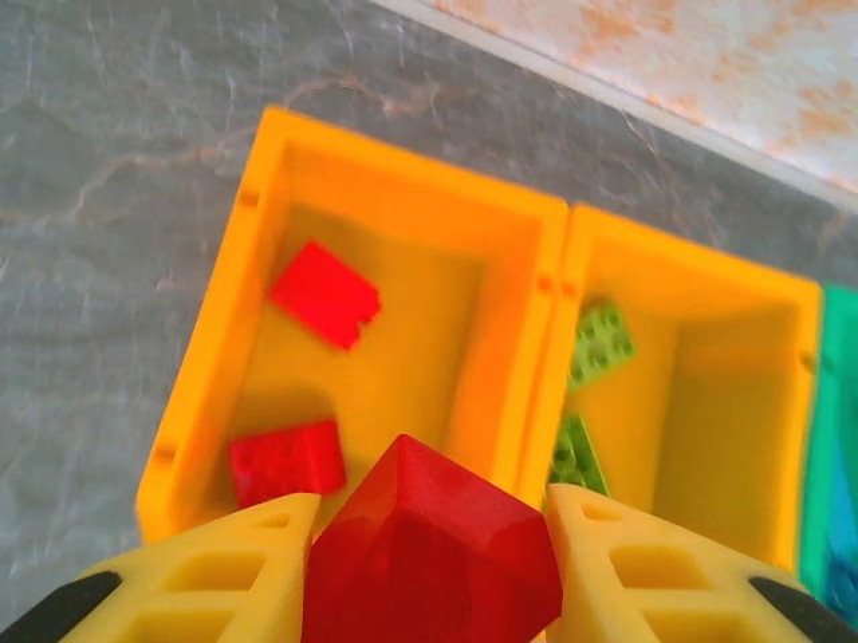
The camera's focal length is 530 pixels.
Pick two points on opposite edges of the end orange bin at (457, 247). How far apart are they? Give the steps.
True span ≈ 11.9 cm
Edge pixels: (197, 320), (524, 425)
Span in the image = √((524 − 197)² + (425 − 320)²) = 343 px
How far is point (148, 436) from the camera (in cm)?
23.7
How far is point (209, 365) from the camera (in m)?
0.17
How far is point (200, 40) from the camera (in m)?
0.26
